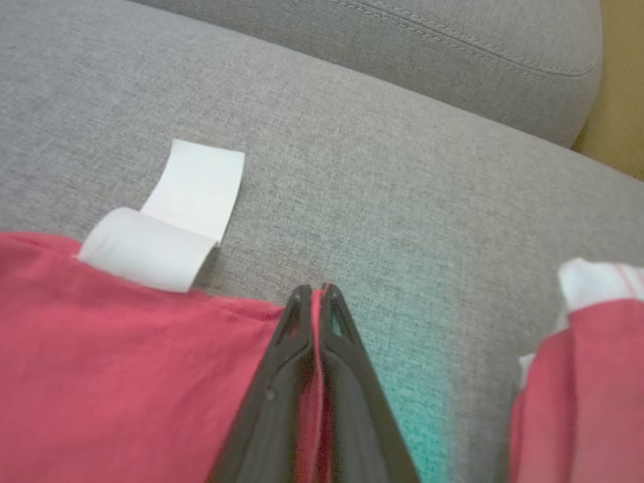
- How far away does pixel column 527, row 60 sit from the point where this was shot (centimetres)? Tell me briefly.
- It's about 25.4 centimeters away.
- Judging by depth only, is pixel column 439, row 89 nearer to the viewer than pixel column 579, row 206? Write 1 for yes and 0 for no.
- 0
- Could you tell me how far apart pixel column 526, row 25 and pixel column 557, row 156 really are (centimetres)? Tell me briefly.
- It comes to 14.4 centimeters.
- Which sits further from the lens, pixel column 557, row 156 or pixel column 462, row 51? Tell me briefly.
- Pixel column 462, row 51.
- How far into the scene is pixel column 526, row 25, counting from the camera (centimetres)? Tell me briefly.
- The depth is 25.6 centimeters.
